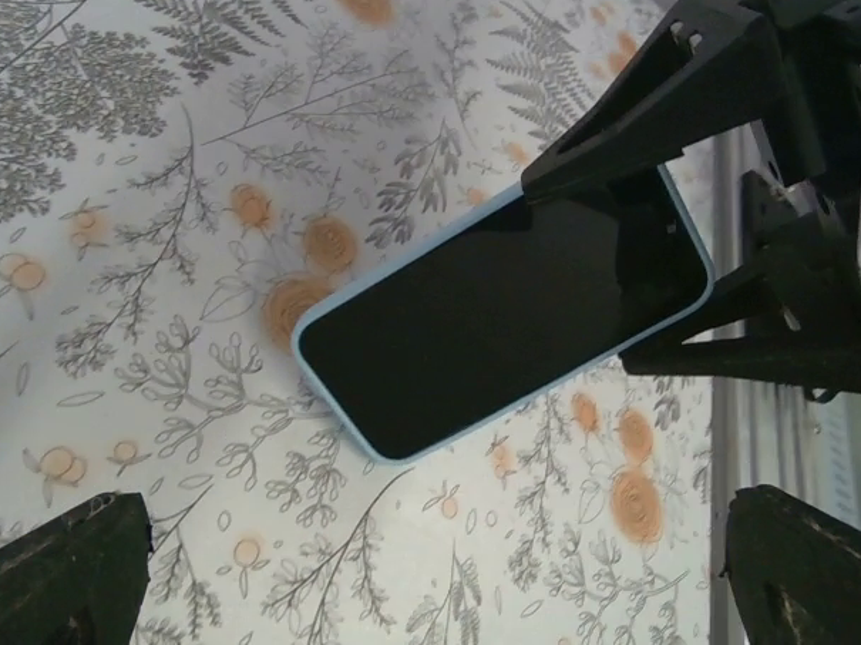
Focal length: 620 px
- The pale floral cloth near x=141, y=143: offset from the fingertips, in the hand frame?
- 12.2 cm to the left, 2.3 cm up, 18.7 cm forward
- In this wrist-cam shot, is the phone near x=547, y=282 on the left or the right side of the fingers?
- right
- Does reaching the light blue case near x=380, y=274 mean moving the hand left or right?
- left
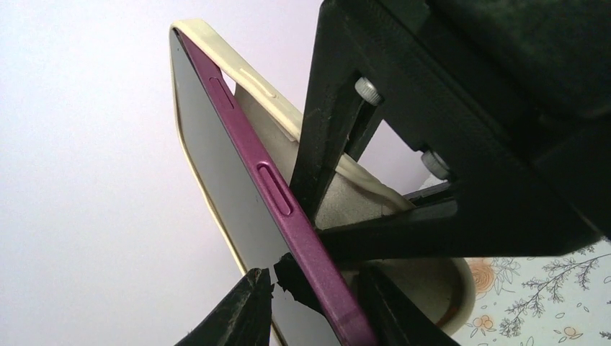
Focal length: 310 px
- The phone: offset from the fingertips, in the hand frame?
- 1.5 cm to the left, 1.3 cm up, 1.2 cm forward
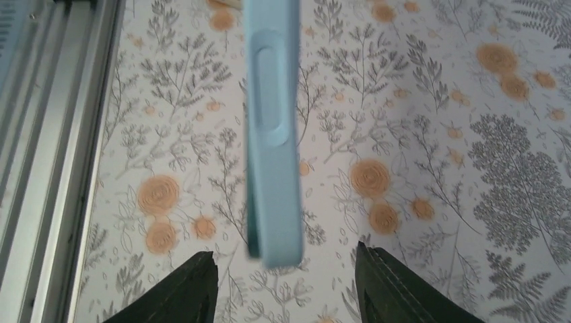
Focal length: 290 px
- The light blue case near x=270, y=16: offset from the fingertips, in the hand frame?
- 0.6 cm to the left, 7.4 cm up, 0.3 cm forward
